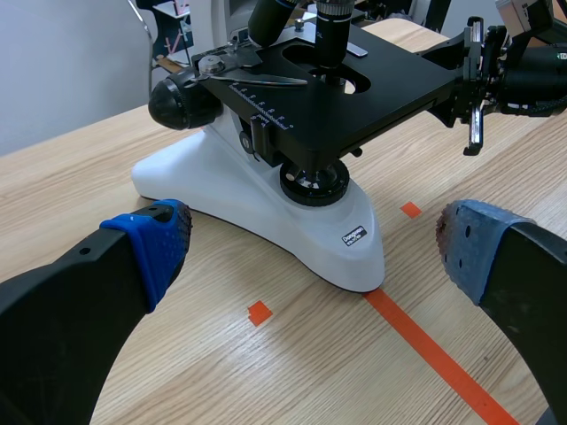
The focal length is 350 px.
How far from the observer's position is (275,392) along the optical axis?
0.279 meters

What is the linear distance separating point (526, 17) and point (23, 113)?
125.4 cm

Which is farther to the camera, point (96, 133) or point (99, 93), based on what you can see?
point (99, 93)

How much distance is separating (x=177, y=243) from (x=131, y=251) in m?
0.019

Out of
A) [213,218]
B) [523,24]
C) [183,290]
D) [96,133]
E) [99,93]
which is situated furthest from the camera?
[99,93]

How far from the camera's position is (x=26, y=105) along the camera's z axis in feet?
3.393

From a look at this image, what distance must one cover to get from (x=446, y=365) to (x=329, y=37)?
0.914ft

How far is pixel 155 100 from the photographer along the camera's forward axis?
0.308 m

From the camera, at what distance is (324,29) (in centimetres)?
24.4

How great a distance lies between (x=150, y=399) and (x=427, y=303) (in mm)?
256

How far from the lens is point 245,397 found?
10.87 inches

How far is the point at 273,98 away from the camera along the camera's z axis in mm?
233

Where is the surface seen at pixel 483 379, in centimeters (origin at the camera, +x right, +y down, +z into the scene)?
(16.3, 13.3, 28.6)

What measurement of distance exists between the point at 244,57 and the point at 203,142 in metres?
0.149

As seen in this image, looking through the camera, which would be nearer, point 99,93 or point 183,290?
point 183,290

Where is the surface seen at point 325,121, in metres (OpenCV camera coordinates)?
(0.024, -0.061, 0.217)

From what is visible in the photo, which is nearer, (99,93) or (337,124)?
(337,124)

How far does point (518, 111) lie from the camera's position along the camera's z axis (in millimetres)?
295

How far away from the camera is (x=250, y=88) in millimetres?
241

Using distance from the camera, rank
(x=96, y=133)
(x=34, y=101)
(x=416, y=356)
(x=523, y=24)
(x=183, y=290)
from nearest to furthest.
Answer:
(x=523, y=24) < (x=416, y=356) < (x=183, y=290) < (x=96, y=133) < (x=34, y=101)

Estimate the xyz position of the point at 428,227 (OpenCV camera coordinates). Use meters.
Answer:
(0.158, 0.010, 0.388)

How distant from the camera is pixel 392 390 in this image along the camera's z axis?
281mm

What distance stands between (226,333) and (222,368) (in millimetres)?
30
